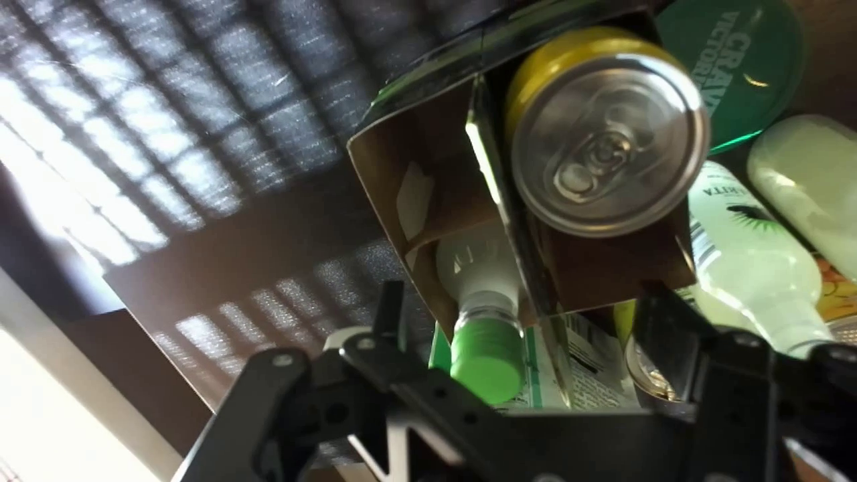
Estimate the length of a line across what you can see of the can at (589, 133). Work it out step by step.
Actual size ~ 5.2 cm
Edge pixels: (510, 147), (706, 114)
Apparent size = sqrt((706 - 510)**2 + (147 - 114)**2) = 199 px
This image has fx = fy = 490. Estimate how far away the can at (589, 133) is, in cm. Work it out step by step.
Depth = focal length * actual size / apparent size = 490 * 5.2 / 199 = 12.8 cm
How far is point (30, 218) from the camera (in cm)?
75.1
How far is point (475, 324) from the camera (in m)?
0.17
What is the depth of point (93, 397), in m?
0.90
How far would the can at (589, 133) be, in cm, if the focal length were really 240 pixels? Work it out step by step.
Depth = focal length * actual size / apparent size = 240 * 5.2 / 199 = 6.3 cm
